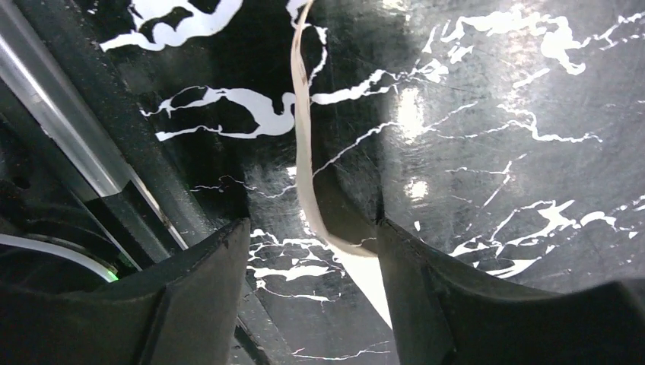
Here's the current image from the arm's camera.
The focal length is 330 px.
I want to know how far the spot at (119, 114) is from the camera.
A. 11.6 centimetres B. 6.2 centimetres C. 22.0 centimetres D. 3.3 centimetres
-> A
I want to know how far the spot at (517, 22) is from the camera.
A. 10.2 centimetres B. 7.1 centimetres C. 14.6 centimetres D. 5.0 centimetres
-> A
Camera distance of the spot at (225, 249)?
A. 21.0 centimetres B. 11.4 centimetres C. 38.6 centimetres D. 71.0 centimetres
-> B
How far is the spot at (332, 33) from me, looking through this camera?
A. 25.5 centimetres B. 16.1 centimetres C. 10.2 centimetres D. 6.5 centimetres
-> C
In this picture, how far from the camera is the spot at (43, 237)?
A. 28.4 centimetres B. 13.7 centimetres C. 6.6 centimetres
-> B
